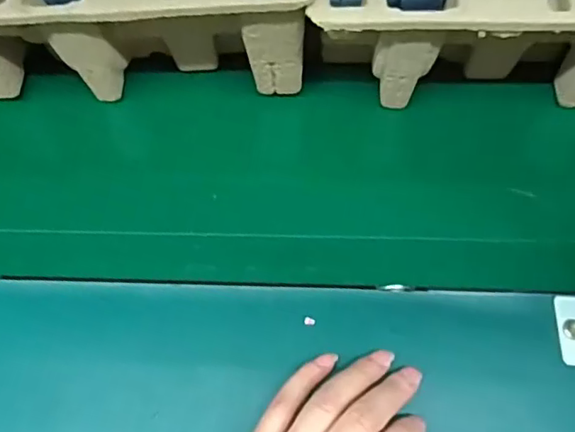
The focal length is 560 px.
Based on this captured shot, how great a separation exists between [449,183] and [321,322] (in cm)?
17.9

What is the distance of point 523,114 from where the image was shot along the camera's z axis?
1.417 ft

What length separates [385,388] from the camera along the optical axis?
12.63 inches

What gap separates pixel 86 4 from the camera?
1.061 feet

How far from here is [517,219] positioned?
1.470 ft

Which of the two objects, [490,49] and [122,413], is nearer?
[122,413]

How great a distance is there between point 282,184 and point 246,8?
0.631ft

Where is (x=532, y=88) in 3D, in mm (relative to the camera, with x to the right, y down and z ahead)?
(180, -96, 427)

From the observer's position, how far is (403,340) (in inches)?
13.74

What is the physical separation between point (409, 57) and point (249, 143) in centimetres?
16.2

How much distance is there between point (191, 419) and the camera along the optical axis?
0.341 meters

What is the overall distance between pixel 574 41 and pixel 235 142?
0.256 metres

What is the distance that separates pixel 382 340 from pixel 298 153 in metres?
0.185

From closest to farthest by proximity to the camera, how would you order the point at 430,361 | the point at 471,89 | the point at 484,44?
the point at 430,361, the point at 484,44, the point at 471,89

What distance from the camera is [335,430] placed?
299mm

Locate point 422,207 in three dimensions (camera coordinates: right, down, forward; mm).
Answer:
(110, -8, 478)

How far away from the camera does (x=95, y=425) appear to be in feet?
1.130

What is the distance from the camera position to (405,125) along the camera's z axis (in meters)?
0.457

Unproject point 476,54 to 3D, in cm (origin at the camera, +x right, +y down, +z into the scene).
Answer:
(13.4, -11.6, 40.6)

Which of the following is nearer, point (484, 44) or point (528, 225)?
point (484, 44)

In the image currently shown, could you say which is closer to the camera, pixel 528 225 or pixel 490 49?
pixel 490 49

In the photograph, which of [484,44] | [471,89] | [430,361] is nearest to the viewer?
[430,361]

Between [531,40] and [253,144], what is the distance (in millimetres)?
219
